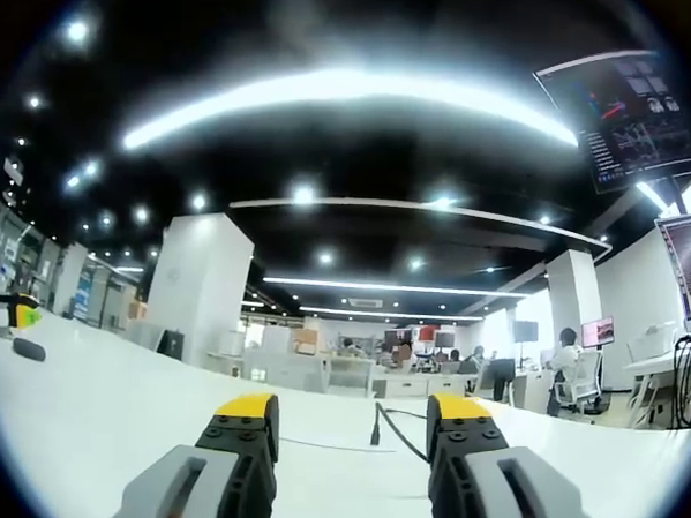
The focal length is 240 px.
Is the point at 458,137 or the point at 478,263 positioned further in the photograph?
the point at 478,263

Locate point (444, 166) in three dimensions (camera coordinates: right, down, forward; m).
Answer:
(1.092, -1.048, 2.432)

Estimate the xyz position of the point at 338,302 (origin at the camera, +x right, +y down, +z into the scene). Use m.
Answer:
(-0.155, 0.974, 5.368)

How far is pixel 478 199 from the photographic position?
2.763 metres

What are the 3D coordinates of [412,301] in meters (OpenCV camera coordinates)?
(1.539, 0.972, 5.414)

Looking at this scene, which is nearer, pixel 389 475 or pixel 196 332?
pixel 389 475

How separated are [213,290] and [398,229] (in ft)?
9.221

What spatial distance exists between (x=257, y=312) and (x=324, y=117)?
457.3 centimetres

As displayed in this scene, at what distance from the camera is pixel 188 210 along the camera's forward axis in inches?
137.80

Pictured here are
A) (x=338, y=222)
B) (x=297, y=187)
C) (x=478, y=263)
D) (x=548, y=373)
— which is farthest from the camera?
(x=478, y=263)

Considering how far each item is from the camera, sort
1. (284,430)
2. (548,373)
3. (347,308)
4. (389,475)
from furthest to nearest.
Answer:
(347,308) > (548,373) > (284,430) > (389,475)

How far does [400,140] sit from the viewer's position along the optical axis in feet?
7.277

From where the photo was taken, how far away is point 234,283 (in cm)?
332.4

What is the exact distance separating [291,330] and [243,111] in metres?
2.338

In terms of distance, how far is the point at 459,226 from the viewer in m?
3.384

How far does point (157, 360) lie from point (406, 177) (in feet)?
9.323

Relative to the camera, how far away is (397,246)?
427.3cm

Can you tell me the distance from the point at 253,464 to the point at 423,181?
2.991 meters

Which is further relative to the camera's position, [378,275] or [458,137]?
[378,275]

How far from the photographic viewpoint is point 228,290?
3.171 metres

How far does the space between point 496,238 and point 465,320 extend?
9.112 feet

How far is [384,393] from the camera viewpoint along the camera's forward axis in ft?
6.594

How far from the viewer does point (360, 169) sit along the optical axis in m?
2.688
